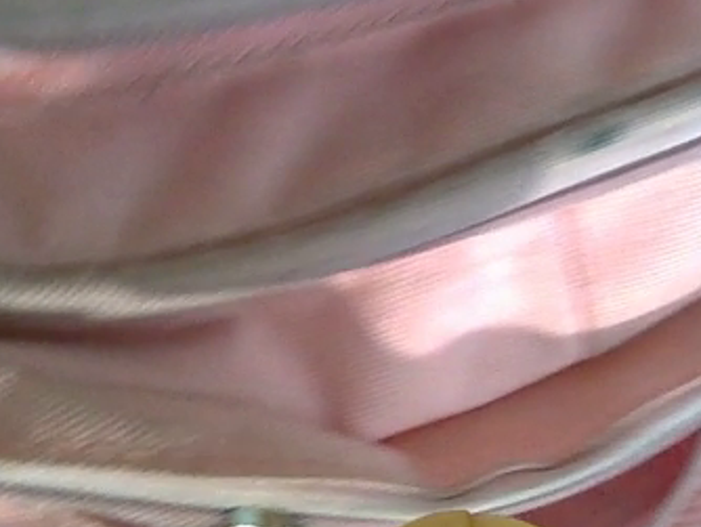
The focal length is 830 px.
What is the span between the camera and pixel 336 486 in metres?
0.114

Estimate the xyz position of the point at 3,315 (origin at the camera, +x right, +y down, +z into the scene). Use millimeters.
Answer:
(-42, 6, 106)

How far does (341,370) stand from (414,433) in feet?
0.057

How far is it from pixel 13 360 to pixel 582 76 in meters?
0.083

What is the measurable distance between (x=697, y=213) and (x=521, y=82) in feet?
0.137

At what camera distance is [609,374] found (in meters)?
0.136

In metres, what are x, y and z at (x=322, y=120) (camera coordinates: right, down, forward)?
(-0.004, -0.019, 0.115)

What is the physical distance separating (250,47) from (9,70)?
0.029 m

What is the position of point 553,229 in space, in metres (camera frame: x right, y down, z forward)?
(0.032, -0.005, 0.126)

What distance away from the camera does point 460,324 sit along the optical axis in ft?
0.428

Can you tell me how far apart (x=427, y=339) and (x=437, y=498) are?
0.079ft

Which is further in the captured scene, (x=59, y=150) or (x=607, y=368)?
(x=607, y=368)

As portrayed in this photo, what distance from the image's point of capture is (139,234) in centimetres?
11.0

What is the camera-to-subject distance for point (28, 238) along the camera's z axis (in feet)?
0.352

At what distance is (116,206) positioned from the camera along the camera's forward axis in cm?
11.0

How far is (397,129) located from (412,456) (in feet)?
0.161

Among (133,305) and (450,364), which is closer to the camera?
(133,305)

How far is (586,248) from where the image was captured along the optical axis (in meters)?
0.130

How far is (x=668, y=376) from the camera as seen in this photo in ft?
0.440

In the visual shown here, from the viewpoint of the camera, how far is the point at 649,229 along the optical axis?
132 mm

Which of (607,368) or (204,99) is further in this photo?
(607,368)
